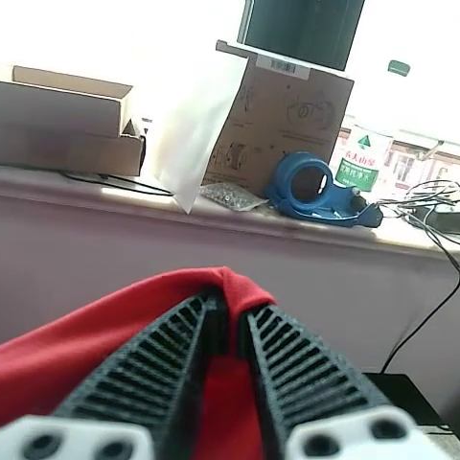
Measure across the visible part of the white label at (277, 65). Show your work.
Physical span ≈ 7.1 cm
Edges: (257, 59), (309, 74)
Span in pixels = √((309 − 257)² + (74 − 59)²) = 54 px
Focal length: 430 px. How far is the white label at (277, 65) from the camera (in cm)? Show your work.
Depth = focal length × physical span / span in pixels = 430 × 7.1 / 54 = 56.5 cm
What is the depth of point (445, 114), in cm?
88.4
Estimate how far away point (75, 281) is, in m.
0.574
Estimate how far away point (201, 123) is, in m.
0.522
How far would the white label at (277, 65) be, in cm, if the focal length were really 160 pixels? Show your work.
Depth = focal length × physical span / span in pixels = 160 × 7.1 / 54 = 21.0 cm
